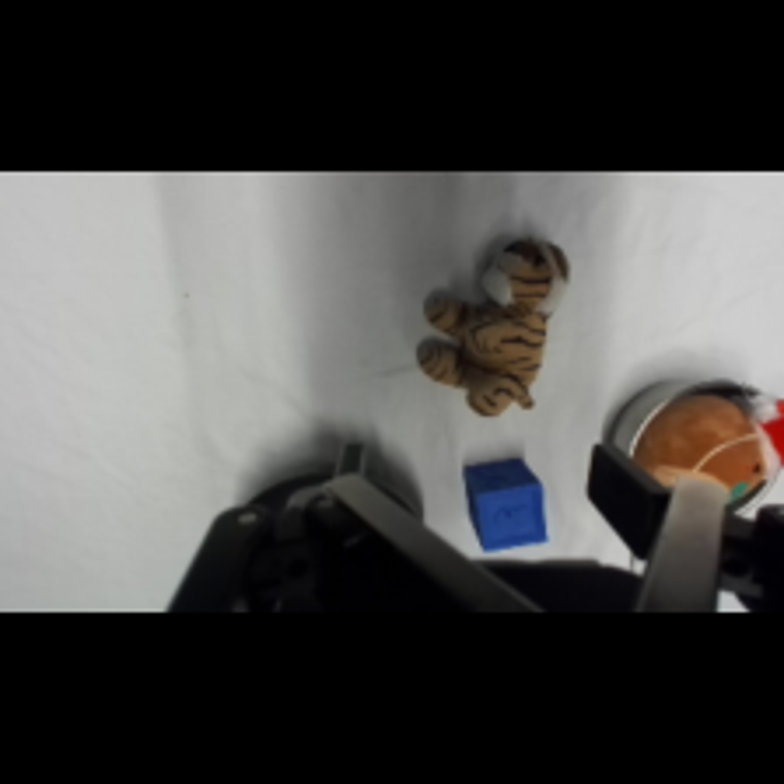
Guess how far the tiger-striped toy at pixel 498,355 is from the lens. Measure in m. Looks like 0.30 m.
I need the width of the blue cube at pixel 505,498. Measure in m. The blue cube at pixel 505,498: about 0.06 m.
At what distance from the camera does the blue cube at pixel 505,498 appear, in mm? Maybe 347 mm.
